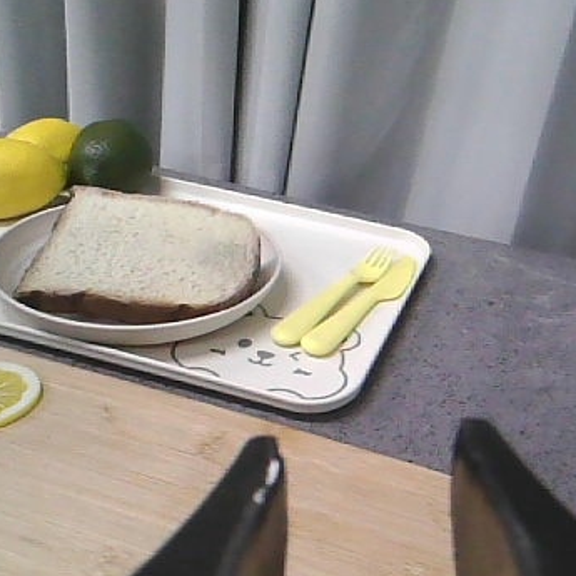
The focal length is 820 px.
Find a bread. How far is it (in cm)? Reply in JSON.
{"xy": [122, 257], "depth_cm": 53.3}
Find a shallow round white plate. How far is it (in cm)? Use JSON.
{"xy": [15, 249], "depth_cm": 57.8}
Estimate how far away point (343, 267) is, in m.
0.648
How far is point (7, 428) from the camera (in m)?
0.423
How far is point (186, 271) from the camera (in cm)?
53.1
